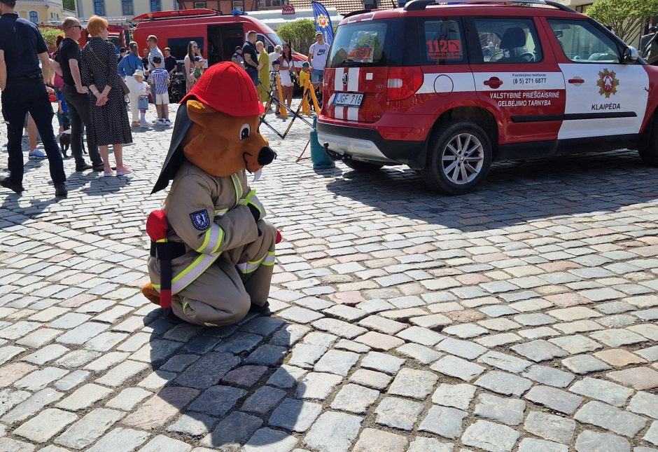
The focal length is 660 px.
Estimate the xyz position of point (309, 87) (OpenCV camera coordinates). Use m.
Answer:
(-0.46, -3.23, 15.43)

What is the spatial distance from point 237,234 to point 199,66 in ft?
45.7

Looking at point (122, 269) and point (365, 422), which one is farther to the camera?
point (122, 269)

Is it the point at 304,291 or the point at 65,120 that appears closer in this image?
the point at 304,291

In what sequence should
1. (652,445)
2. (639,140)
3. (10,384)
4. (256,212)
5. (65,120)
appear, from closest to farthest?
1. (652,445)
2. (10,384)
3. (256,212)
4. (639,140)
5. (65,120)

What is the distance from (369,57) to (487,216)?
2.19 m

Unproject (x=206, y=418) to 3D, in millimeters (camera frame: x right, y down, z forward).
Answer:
(-545, 854, 2938)

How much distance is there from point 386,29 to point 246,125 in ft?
12.5

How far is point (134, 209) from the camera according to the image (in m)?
6.85

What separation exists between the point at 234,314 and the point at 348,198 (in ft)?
11.8

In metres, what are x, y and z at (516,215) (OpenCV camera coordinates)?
(1.78, -0.10, 6.27)

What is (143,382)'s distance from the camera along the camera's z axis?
327 centimetres

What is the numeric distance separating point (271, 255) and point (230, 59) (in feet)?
67.5

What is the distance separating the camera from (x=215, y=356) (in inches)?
138

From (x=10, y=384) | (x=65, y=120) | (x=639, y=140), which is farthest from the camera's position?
(x=65, y=120)

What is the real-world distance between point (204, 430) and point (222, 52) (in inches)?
896

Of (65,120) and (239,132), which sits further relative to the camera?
(65,120)

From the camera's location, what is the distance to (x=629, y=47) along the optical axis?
307 inches

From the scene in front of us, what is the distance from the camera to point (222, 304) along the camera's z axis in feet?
12.1

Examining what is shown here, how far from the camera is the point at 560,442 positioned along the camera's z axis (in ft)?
8.88

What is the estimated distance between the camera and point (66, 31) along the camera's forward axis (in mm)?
8539

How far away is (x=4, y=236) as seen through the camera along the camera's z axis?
19.7ft

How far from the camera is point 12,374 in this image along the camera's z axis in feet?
11.1
